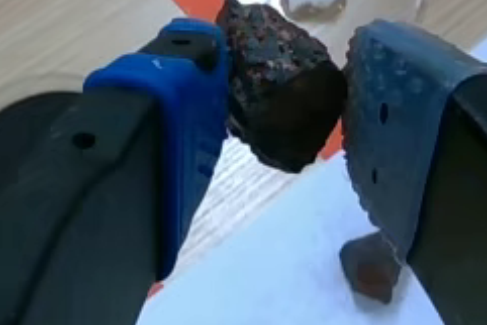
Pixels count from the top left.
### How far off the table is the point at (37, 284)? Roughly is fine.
It's 9in up.

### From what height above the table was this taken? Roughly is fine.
It's 12in up.

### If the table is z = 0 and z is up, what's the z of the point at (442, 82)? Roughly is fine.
It's 8in up.

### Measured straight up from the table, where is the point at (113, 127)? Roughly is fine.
Its height is 8in.

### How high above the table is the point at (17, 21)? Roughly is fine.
It's 0in up.

